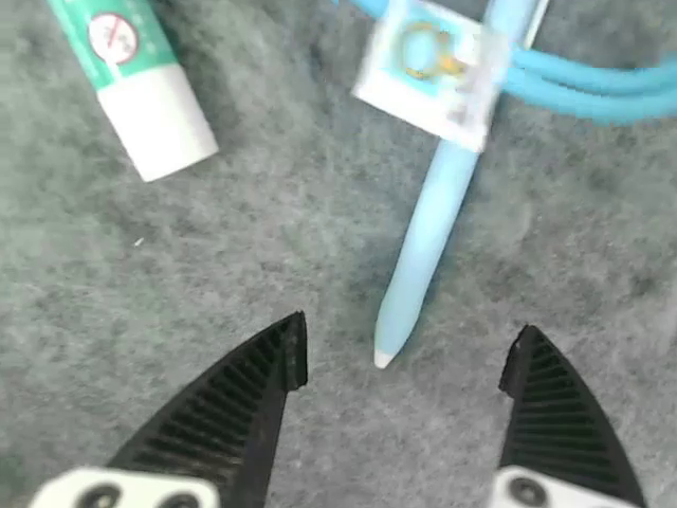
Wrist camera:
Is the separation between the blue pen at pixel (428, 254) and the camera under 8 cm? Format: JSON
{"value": false}
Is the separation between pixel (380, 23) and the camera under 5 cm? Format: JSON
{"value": false}
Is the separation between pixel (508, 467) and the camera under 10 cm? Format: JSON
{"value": true}
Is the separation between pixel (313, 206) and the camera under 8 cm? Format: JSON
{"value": false}
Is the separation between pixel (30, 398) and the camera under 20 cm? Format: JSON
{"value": true}
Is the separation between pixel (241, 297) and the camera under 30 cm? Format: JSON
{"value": true}
